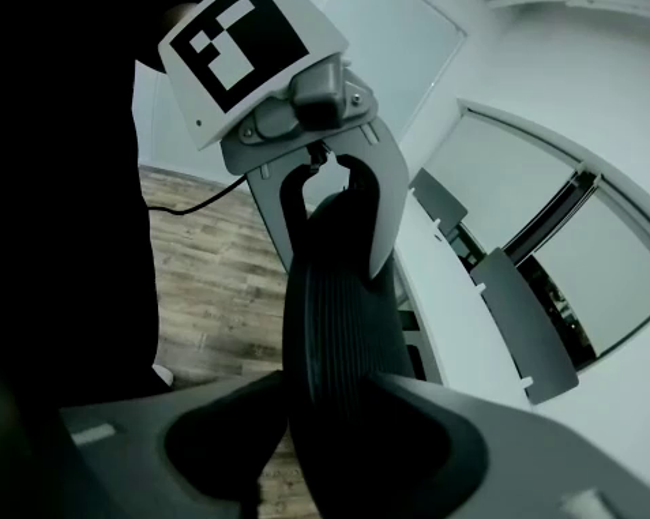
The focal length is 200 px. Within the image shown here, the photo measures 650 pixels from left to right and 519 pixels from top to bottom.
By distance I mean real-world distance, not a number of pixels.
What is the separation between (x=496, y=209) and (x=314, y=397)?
68.05 inches

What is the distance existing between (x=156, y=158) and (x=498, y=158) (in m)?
3.234

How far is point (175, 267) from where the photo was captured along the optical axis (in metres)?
1.207

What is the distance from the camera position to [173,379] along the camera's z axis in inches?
31.90

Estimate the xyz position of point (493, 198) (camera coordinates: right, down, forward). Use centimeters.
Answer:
(124.3, -46.8, 123.9)

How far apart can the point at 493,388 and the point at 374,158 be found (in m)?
0.937

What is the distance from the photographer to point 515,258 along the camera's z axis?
105.4 cm

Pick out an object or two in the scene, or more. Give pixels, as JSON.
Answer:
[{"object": "backrest", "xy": [339, 334]}]

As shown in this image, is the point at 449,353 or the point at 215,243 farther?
the point at 215,243

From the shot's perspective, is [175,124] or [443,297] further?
[175,124]

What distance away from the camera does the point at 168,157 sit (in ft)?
5.806

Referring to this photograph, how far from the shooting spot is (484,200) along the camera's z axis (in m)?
1.312

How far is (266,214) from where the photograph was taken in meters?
0.140

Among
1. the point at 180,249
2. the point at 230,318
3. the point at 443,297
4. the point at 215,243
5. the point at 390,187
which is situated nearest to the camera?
the point at 390,187

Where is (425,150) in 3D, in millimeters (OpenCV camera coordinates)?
(1065, -1170, 1926)

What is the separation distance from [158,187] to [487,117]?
10.181 ft

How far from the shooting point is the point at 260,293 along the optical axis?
139.0 centimetres

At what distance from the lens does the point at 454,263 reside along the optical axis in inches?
45.47
